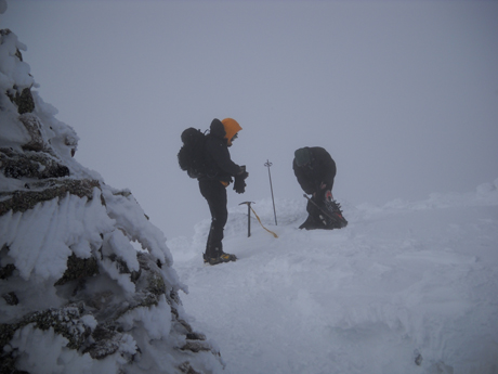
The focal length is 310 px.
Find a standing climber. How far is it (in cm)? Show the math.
Location: (220, 184)
Opposite edges: (215, 263), (223, 119)
Apparent span = √((223 − 215)² + (263 − 119)²) = 144 px
Physical span ≈ 165.7 cm
Distance from the camera = focal length × physical span / apparent span = 310 × 165.7 / 144 = 356.7 cm
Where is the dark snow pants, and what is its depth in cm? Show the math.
Location: (217, 214)
Opposite edges: (213, 180), (217, 255)
Apparent span = √((217 − 213)² + (255 − 180)²) = 75 px
Physical span ≈ 86.1 cm
Distance from the camera = focal length × physical span / apparent span = 310 × 86.1 / 75 = 355.9 cm
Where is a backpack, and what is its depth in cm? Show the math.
Location: (193, 153)
Opposite edges: (192, 127), (194, 177)
Apparent span = √((194 − 192)² + (177 − 127)²) = 50 px
Physical span ≈ 56.1 cm
Distance from the camera = focal length × physical span / apparent span = 310 × 56.1 / 50 = 347.8 cm
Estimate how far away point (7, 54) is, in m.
1.383
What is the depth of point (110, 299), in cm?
133.3
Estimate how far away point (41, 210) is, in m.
1.228
